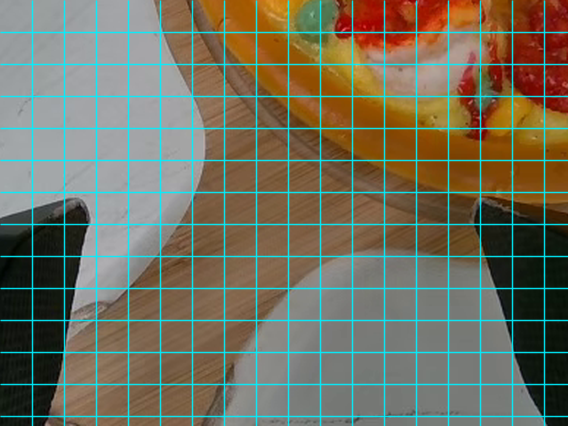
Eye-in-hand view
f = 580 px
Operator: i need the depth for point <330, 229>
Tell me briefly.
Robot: 141 mm, roughly.
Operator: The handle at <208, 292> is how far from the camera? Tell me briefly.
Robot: Approximately 140 mm.
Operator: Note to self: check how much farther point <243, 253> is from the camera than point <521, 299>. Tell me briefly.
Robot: by 49 mm
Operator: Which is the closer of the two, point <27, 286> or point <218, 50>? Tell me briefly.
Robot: It looks like point <27, 286> is nearer.
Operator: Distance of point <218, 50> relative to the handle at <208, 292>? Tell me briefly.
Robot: ~61 mm
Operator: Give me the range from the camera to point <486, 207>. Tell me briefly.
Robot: Close to 100 mm.
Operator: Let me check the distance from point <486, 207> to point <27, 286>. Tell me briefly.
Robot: About 74 mm, straight-line.
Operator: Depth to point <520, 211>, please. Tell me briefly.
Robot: Somewhere near 91 mm.
